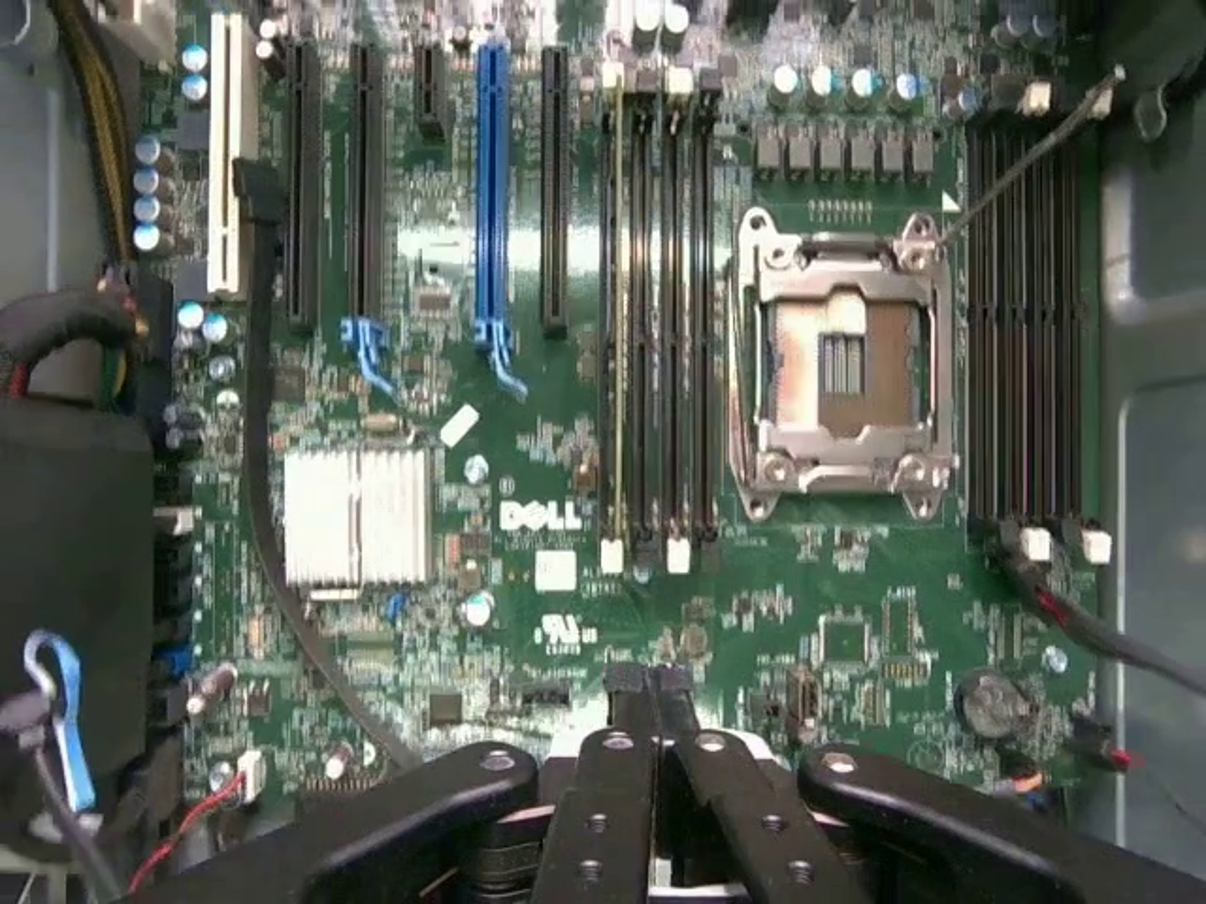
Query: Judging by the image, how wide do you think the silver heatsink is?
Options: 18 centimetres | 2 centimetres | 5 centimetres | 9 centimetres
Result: 5 centimetres
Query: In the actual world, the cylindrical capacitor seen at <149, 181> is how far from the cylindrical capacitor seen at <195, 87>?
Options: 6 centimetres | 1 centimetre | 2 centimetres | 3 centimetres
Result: 3 centimetres
